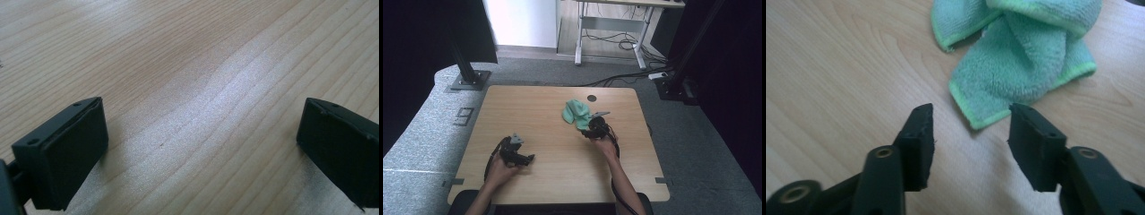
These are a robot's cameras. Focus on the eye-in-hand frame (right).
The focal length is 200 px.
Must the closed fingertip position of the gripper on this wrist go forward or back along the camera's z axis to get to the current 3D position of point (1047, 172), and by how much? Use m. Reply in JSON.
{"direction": "back", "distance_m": 0.040}

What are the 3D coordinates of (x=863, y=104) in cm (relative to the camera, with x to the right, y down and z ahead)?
(-7.0, -0.2, 14.9)

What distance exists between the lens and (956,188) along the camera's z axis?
0.120 m

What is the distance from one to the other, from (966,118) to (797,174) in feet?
0.394

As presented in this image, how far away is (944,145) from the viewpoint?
132mm

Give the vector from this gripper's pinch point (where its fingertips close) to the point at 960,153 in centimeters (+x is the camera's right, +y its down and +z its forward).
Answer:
(-0.5, 2.4, 1.7)

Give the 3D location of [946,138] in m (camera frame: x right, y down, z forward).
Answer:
(-0.006, 0.021, 0.134)

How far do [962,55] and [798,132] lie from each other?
0.138 metres

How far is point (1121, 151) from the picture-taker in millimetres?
124

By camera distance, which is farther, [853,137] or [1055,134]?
[853,137]

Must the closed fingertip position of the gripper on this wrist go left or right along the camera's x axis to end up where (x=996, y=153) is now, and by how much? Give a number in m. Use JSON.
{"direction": "right", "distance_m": 0.018}

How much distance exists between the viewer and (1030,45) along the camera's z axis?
0.409 ft

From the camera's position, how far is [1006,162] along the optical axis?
0.410 feet

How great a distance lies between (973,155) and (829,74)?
0.451 feet

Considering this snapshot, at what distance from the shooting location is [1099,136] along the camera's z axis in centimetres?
12.9

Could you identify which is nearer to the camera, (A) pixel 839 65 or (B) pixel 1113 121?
(B) pixel 1113 121

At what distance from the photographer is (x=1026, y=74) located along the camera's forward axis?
0.421ft

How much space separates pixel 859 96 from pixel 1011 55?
0.391ft

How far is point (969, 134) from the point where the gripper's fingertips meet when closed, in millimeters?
25

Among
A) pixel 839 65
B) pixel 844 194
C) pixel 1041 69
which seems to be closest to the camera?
pixel 844 194

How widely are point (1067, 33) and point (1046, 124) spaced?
0.083 meters

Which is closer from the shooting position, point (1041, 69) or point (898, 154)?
point (898, 154)

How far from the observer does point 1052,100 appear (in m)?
0.142

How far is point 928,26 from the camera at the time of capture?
0.594ft

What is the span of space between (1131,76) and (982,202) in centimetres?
14.7

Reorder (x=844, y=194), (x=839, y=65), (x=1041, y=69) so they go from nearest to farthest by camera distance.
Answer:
(x=844, y=194)
(x=1041, y=69)
(x=839, y=65)

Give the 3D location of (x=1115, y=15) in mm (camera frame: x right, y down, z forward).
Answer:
(145, -84, 175)
